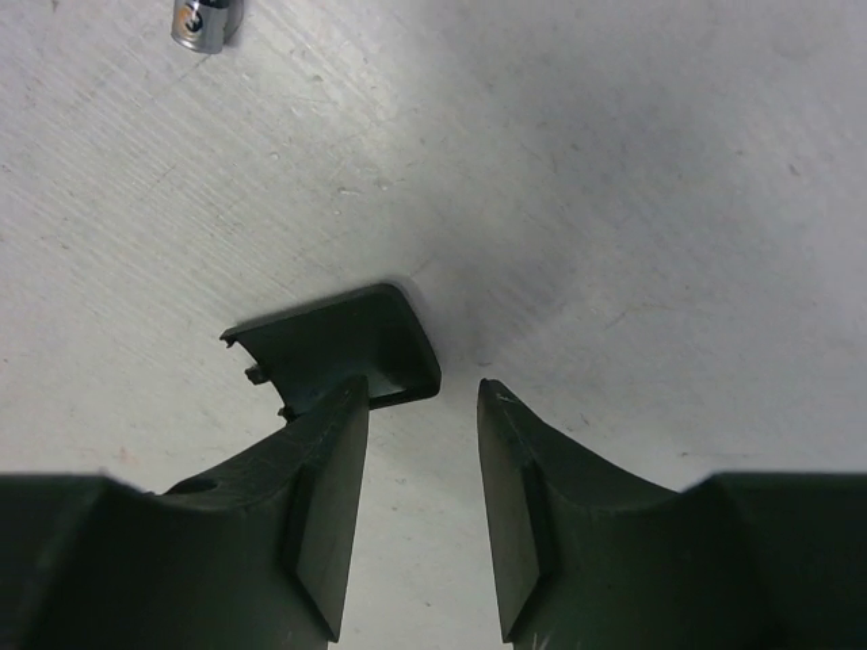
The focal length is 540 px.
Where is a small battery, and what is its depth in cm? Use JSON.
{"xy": [199, 23], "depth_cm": 10.4}
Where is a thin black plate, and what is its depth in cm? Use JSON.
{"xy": [366, 332], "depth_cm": 14.9}
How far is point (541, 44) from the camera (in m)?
0.105
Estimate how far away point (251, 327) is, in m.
0.157
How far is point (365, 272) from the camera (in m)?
0.143
